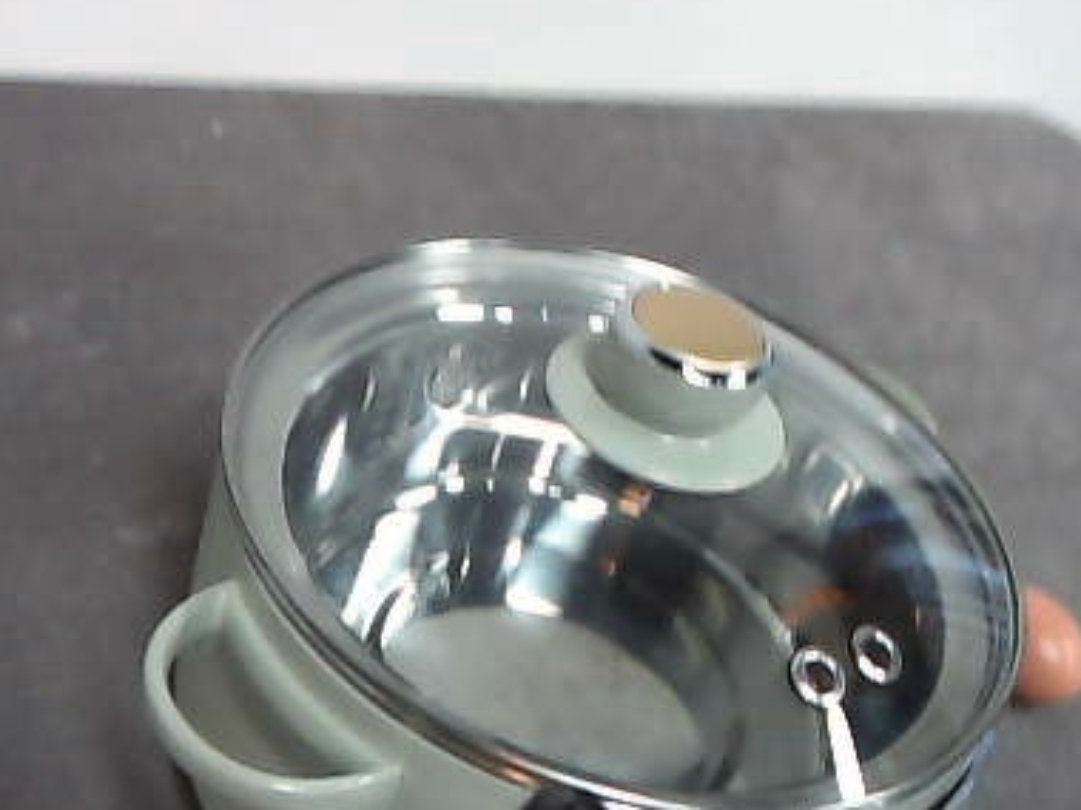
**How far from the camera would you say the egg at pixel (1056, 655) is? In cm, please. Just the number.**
54.8

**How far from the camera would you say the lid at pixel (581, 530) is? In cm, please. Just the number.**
48.6

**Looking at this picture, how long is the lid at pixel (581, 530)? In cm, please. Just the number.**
23.2

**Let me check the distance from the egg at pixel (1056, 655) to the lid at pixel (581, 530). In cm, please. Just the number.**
21.8

